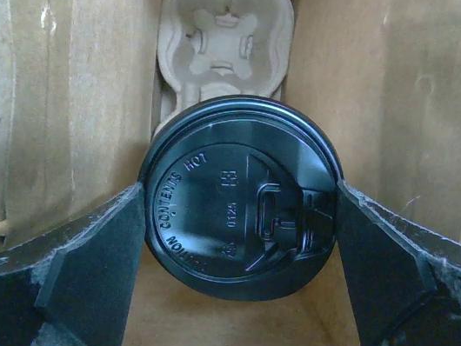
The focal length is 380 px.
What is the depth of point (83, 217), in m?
0.11
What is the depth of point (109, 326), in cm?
10.4
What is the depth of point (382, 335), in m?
0.10
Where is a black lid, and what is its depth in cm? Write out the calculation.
Pixel: (239, 176)
Opposite edges: (240, 96), (240, 299)
Apparent size = 299 - 96 = 203 px
True size ~ 8.2 cm
Distance = focal length * true size / apparent size = 380 * 8.2 / 203 = 15.3 cm
